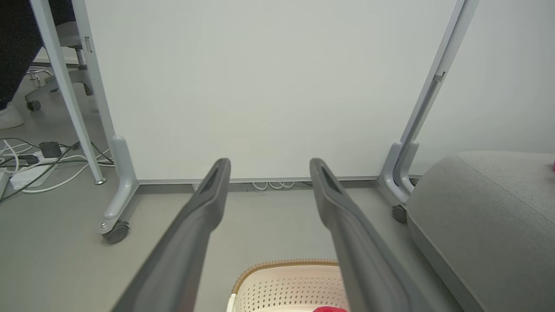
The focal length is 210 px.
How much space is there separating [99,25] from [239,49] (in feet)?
1.088

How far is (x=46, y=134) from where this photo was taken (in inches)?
39.27

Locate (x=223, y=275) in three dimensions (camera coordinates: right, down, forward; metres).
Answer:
(-0.135, 0.327, 0.540)

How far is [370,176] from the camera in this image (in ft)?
2.839

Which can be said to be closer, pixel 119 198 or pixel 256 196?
pixel 119 198

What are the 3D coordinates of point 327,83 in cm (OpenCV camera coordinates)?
(15.3, -19.7, 63.4)

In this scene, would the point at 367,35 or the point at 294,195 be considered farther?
the point at 294,195

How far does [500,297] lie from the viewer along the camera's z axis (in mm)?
373

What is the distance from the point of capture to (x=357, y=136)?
0.752 meters

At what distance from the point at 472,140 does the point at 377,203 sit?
48.8 centimetres

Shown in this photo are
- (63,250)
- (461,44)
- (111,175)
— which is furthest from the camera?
(111,175)

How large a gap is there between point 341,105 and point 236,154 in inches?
14.93

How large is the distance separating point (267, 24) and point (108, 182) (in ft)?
2.648

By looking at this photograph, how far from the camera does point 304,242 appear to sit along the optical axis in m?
0.652

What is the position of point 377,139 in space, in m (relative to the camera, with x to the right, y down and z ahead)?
(0.372, -0.036, 0.774)

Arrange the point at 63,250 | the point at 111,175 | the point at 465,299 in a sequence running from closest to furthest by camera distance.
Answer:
the point at 465,299 < the point at 63,250 < the point at 111,175

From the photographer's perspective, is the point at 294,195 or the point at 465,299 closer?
the point at 465,299

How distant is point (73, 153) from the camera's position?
2.943ft

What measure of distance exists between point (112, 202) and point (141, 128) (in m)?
0.234

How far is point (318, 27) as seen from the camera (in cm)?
55.2

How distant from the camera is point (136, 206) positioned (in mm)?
707

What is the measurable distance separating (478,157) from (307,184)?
558 mm

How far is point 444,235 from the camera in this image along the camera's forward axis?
0.508 meters
